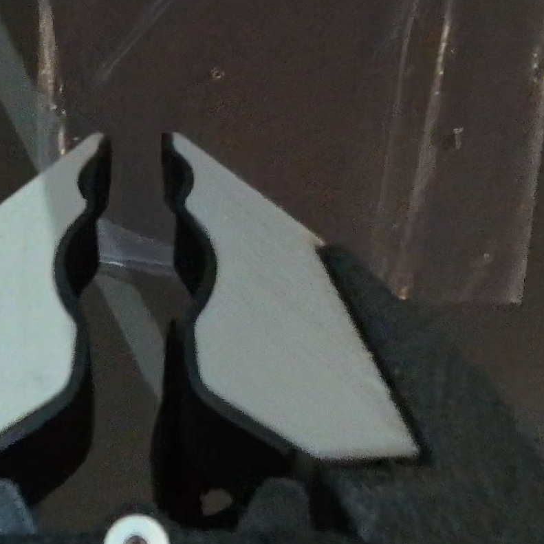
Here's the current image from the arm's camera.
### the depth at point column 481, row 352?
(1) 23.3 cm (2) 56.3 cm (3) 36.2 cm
(1)

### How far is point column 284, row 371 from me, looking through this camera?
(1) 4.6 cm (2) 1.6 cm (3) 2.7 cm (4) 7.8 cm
(4)

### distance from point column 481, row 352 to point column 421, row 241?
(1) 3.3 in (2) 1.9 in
(2)

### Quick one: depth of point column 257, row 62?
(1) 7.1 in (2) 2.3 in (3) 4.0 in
(1)

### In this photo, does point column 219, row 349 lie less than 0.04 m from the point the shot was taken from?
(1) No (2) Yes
(1)

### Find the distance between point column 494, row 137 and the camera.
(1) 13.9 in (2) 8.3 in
(2)

